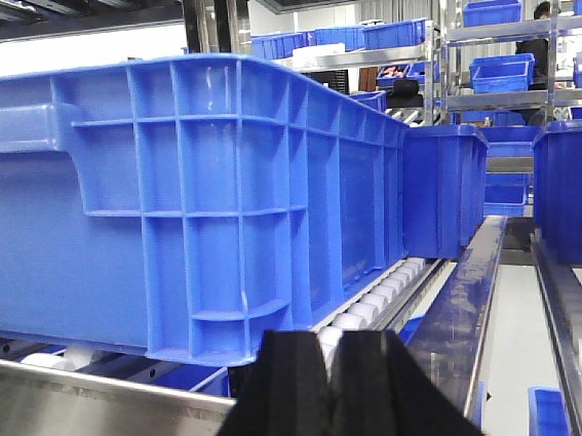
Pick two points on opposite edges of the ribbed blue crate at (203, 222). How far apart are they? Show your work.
Real span ≈ 16.1 cm
Opposite edges: (203, 55), (203, 363)
Span in pixels = 363 − 55 = 308 px
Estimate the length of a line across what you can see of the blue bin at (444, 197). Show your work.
Real span ≈ 16.9 cm
Opposite edges: (444, 125), (444, 258)
Span in pixels = 258 − 125 = 133 px
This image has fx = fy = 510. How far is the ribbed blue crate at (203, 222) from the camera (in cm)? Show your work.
Depth = focal length × real span ÷ span in pixels = 510 × 16.1 ÷ 308 = 26.7 cm
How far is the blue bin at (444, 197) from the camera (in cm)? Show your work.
Depth = focal length × real span ÷ span in pixels = 510 × 16.9 ÷ 133 = 64.8 cm
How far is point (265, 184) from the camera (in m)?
0.291
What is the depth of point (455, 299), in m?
0.362
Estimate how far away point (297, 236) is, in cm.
32.8
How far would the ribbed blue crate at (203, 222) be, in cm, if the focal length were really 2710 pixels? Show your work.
Depth = focal length × real span ÷ span in pixels = 2710 × 16.1 ÷ 308 = 141.7 cm
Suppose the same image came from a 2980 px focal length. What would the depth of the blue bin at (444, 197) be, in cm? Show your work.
Depth = focal length × real span ÷ span in pixels = 2980 × 16.9 ÷ 133 = 378.7 cm
